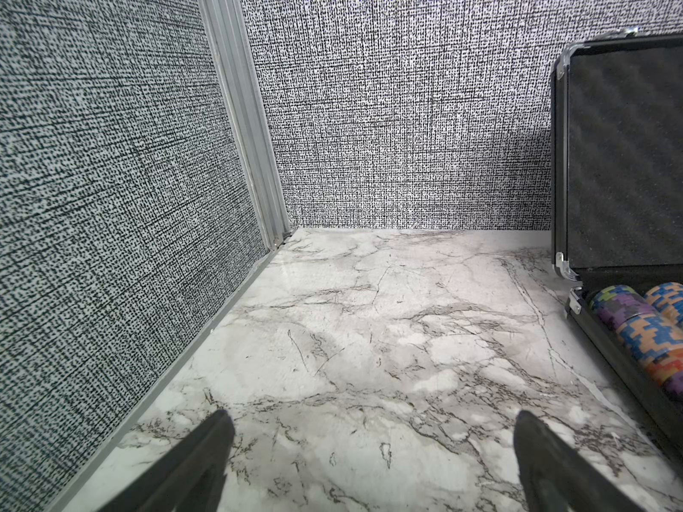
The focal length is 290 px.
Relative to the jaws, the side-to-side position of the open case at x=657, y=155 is 270 millimetres right.
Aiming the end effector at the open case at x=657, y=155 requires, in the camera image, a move up.
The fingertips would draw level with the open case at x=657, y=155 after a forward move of 209 millimetres.
